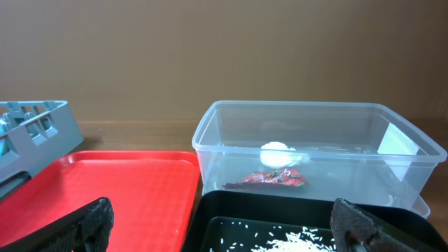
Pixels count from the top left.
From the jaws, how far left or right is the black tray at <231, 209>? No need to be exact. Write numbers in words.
Right twelve millimetres
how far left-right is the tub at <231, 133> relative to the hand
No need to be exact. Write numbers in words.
Right seventeen millimetres
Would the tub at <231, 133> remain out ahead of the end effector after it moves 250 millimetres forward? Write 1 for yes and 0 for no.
1
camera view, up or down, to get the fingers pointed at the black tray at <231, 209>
Down
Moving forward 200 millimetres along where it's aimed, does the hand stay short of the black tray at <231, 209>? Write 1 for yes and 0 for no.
0
